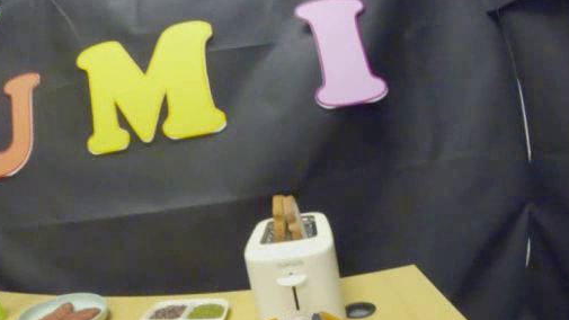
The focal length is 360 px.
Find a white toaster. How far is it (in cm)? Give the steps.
Location: (293, 268)
Endpoints: (248, 277), (337, 263)
Span in pixels = sqrt((337 - 248)^2 + (277 - 263)^2) = 90 px
Physical span ≈ 11.6 cm
Distance from the camera = focal length * physical span / span in pixels = 360 * 11.6 / 90 = 46.4 cm
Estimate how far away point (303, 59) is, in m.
0.751
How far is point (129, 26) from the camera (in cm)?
71.4
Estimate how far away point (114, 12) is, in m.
0.704
